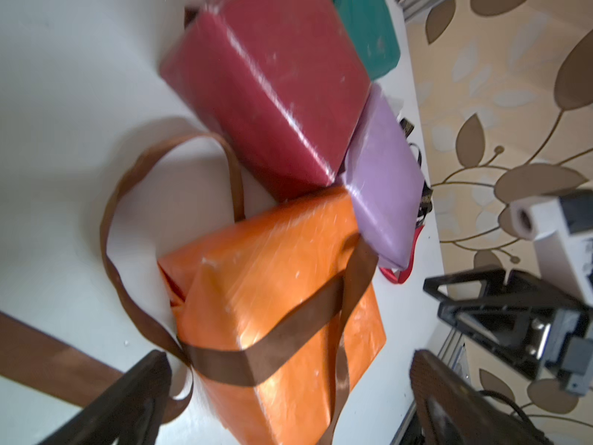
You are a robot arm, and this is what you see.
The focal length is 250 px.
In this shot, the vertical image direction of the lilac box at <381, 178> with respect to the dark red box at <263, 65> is down.
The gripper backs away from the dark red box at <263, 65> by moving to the right.
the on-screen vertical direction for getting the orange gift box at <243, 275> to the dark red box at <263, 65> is up
